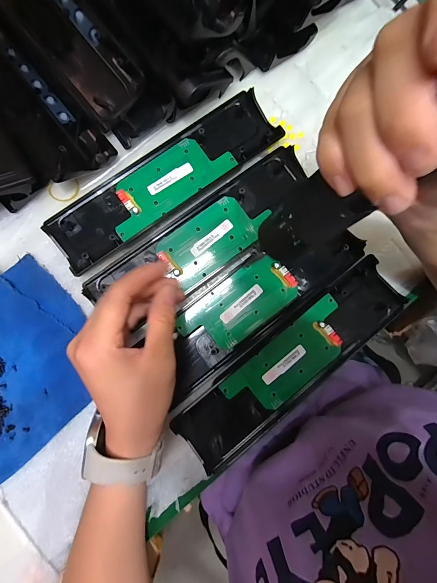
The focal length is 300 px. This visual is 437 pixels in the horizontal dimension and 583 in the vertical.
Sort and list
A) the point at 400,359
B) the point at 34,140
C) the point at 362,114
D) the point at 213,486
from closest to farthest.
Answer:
the point at 362,114, the point at 34,140, the point at 213,486, the point at 400,359

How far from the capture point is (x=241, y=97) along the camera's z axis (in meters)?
0.311

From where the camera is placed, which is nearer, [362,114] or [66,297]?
[362,114]

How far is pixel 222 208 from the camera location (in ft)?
0.982

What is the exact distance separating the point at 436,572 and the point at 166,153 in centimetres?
36.0

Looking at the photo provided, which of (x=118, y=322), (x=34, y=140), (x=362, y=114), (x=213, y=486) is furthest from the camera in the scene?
(x=213, y=486)

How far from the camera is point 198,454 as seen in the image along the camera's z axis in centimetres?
28.2

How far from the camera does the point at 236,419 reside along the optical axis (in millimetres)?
298

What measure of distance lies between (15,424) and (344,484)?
0.943ft

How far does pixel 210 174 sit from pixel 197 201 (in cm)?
3.0

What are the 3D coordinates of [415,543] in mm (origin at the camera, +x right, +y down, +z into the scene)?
(118, 150, 191)

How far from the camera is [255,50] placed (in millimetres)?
323

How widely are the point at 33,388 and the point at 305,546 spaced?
257mm

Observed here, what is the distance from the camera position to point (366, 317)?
31.1 cm

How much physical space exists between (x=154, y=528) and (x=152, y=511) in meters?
0.017

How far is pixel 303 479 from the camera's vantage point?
0.268 m

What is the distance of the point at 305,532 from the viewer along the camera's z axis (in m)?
0.230

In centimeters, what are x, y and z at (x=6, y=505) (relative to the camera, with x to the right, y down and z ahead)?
(-19.4, 19.4, 27.3)

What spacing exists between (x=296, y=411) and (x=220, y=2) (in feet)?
1.399

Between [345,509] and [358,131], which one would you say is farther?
[345,509]

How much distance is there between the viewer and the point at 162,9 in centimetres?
24.1

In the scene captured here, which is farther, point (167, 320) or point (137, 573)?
point (137, 573)

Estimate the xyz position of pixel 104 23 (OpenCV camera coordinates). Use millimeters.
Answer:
(-103, -241, 259)
